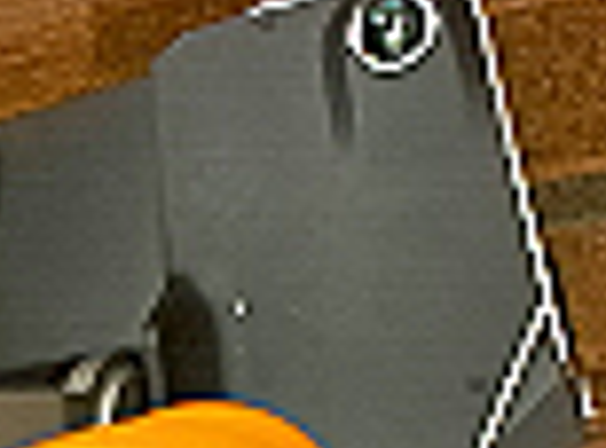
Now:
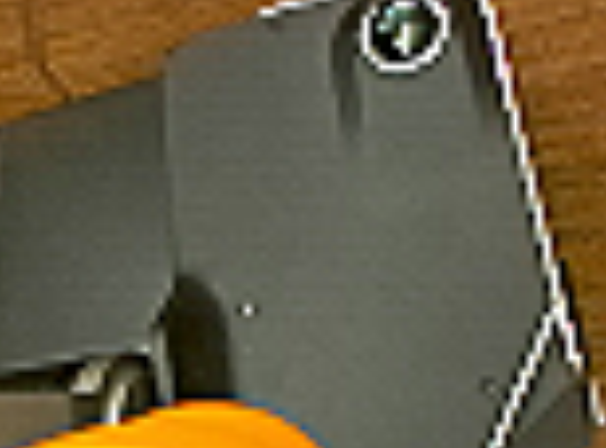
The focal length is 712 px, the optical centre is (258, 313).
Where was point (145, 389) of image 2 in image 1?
[137, 388]
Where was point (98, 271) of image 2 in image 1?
[92, 271]
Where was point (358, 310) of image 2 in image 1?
[350, 310]
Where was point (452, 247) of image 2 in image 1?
[442, 248]
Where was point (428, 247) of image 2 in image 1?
[419, 248]
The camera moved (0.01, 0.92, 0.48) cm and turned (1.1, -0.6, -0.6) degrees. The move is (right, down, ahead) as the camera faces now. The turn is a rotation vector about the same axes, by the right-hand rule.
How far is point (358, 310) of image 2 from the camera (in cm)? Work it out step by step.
Same point in image 1: (350, 310)
Lens distortion: small
Corrected for the turn = (350, 310) rotated by (-1.1, 0.6, 0.6) degrees = (358, 325)
Parallax in y = 325 - 310 = 15 px
Pixels from centre = 325 - 313 = 12 px
Depth = (focal length * move down - pixels from centre * move ahead) / parallax = (712 * 0.92 - 12 * 0.48) / 15 = (655.04 - 5.76) / 15 = 649.28 / 15 = 43.3 cm
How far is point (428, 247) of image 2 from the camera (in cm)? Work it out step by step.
Same point in image 1: (419, 248)
Lens distortion: small
Corrected for the turn = (419, 248) rotated by (-1.1, 0.6, 0.6) degrees = (427, 263)
Parallax in y = 263 - 247 = 16 px
Pixels from centre = 263 - 313 = -50 px
Depth = (focal length * move down - pixels from centre * move ahead) / parallax = (712 * 0.92 - (-50) * 0.48) / 16 = (655.04 - (-24)) / 16 = 679.04 / 16 = 42.4 cm
